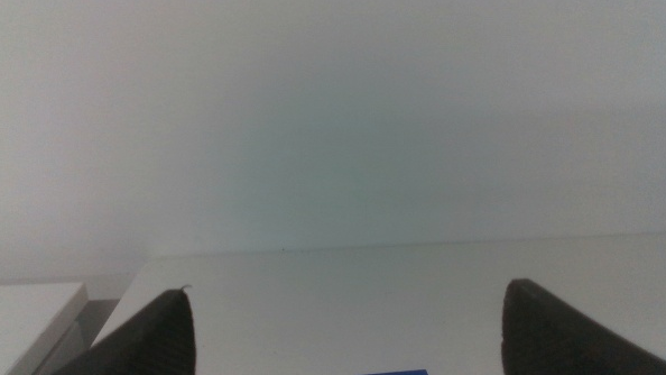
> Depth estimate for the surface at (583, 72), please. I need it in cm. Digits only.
59.2
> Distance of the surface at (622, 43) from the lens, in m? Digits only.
0.582
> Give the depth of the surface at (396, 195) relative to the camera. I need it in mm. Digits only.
636
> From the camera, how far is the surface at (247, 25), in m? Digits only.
0.561
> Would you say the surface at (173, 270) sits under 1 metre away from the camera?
Yes.
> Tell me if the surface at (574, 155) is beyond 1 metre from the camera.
No.
